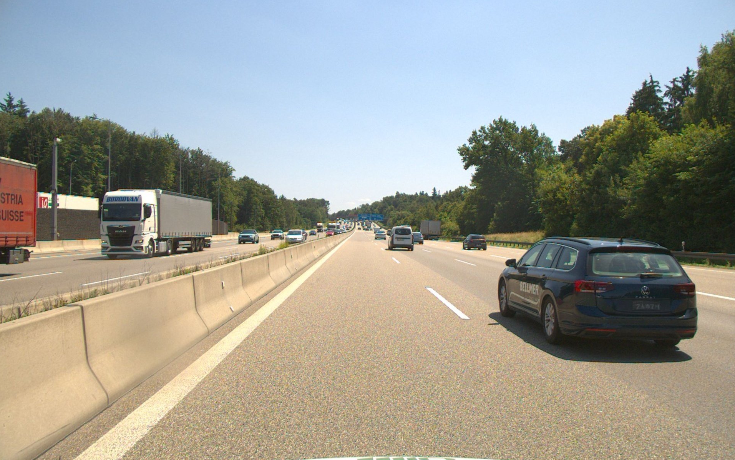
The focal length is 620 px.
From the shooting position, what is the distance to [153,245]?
122 feet

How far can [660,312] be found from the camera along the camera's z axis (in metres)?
6.41

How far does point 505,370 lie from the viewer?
6767 mm

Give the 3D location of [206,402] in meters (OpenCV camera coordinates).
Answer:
(-1.41, 1.44, 5.45)

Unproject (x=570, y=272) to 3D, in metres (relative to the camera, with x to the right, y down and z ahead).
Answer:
(2.72, 0.54, 8.28)

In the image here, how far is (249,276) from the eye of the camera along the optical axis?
12914 mm

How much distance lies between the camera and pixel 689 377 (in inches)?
261

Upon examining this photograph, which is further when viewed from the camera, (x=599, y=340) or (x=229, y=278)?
(x=229, y=278)

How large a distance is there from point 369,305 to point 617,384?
6646mm

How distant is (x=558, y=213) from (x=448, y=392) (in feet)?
244

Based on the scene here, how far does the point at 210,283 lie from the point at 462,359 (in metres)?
4.23

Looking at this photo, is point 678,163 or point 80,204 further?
point 80,204

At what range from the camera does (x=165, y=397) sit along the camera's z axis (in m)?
5.53

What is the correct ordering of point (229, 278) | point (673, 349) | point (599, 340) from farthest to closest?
point (229, 278) → point (599, 340) → point (673, 349)

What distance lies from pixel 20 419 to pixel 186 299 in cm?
423

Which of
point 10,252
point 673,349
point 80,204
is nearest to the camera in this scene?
point 673,349

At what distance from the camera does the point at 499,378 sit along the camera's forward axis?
6396 millimetres

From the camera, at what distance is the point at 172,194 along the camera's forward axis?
4064 centimetres

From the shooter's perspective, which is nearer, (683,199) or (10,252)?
(10,252)

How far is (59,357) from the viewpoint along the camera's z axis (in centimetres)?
472

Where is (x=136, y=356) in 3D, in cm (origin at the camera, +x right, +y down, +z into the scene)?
(-227, 119, 615)

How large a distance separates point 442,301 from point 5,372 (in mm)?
10176

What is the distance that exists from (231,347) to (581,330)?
172 inches
